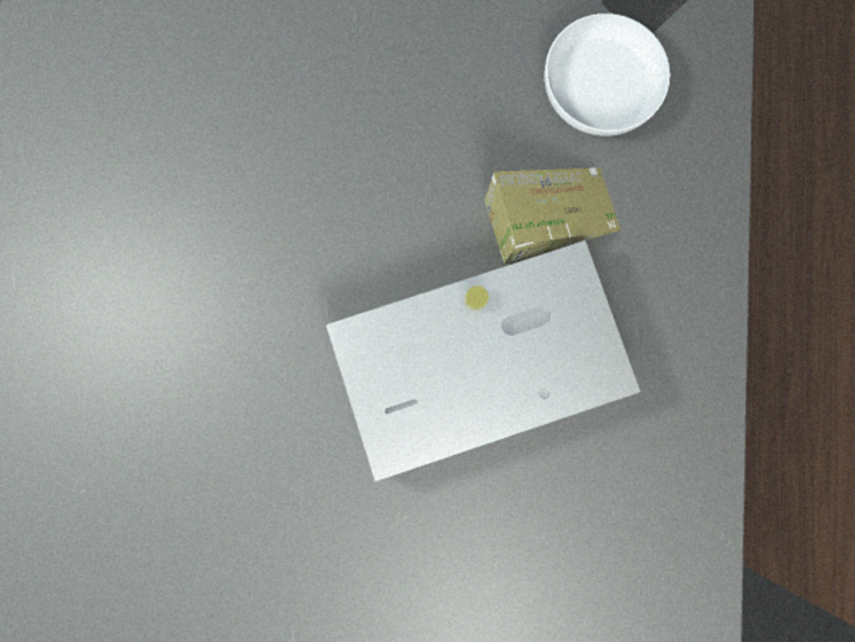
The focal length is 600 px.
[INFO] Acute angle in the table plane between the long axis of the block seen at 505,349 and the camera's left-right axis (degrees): 18
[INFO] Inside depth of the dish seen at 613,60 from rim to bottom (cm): 2.1
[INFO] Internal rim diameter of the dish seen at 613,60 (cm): 10.3
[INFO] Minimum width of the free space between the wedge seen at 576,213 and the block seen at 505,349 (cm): 0.7
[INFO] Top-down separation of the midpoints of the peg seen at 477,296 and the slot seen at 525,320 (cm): 4.2
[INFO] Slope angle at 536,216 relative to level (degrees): 33
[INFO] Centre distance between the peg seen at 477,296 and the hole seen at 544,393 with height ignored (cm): 9.0
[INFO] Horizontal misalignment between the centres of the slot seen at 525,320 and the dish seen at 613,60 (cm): 22.8
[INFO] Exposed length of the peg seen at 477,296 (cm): 1.3
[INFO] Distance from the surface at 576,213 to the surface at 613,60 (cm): 15.4
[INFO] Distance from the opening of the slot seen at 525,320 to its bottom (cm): 1.0
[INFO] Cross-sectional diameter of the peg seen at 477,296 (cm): 1.8
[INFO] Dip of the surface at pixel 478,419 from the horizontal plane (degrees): 0
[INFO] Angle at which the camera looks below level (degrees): 84
